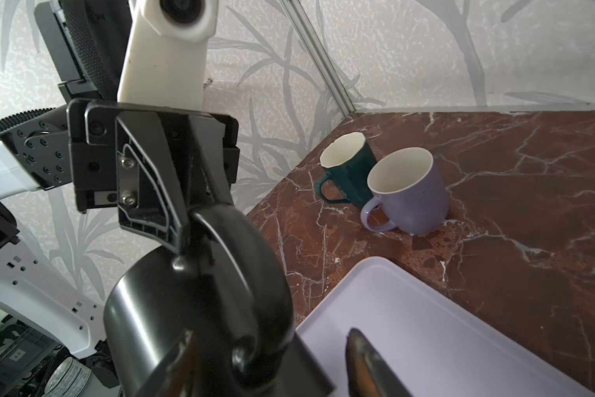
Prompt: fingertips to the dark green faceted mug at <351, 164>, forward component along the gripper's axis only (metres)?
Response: Close to 0.330 metres.

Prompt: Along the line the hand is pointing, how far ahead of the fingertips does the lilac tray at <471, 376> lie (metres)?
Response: Looks like 0.083 metres.

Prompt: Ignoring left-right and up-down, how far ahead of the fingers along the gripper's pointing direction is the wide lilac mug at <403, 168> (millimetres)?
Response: About 309 millimetres along the axis.

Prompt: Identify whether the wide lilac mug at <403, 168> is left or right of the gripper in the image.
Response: Pretty sure it's right.

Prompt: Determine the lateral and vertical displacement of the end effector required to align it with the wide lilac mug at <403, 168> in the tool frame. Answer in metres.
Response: Move 0.202 metres right and 0.064 metres down.

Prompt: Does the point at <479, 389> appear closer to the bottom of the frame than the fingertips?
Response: Yes.

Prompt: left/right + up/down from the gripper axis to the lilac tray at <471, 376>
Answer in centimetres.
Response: You'd move 18.5 centimetres right and 16.4 centimetres down.

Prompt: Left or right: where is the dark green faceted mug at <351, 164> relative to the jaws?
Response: Looks like right.

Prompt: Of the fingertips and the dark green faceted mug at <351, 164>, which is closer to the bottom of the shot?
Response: The fingertips are closer to the bottom edge than the dark green faceted mug at <351, 164>.

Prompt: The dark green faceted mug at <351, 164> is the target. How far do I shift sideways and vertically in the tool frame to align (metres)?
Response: You'd move 0.129 metres right and 0.067 metres down.

